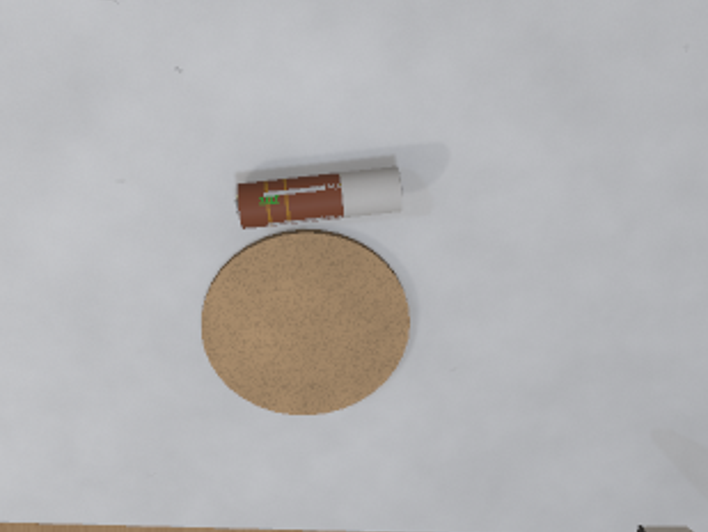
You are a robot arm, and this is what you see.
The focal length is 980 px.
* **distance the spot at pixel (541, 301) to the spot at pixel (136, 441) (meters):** 0.196
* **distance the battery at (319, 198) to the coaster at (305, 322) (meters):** 0.065
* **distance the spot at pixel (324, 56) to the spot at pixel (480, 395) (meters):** 0.174
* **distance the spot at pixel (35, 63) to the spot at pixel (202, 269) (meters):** 0.107
